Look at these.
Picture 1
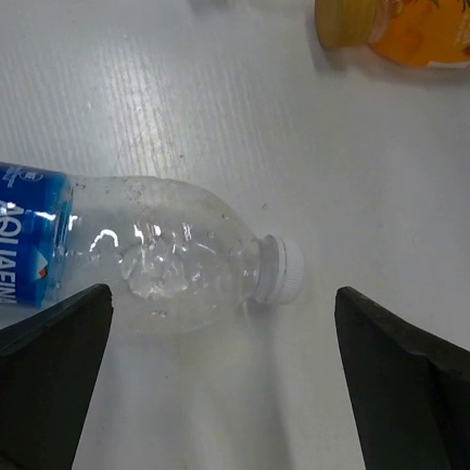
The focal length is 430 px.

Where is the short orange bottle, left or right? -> right
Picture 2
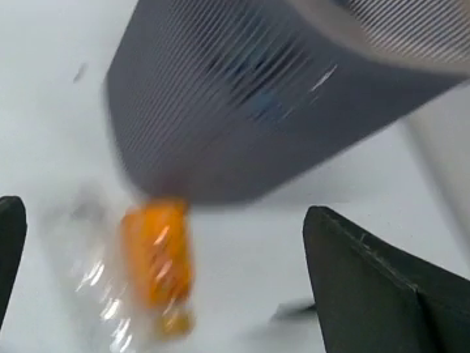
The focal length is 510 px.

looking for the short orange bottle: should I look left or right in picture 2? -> left
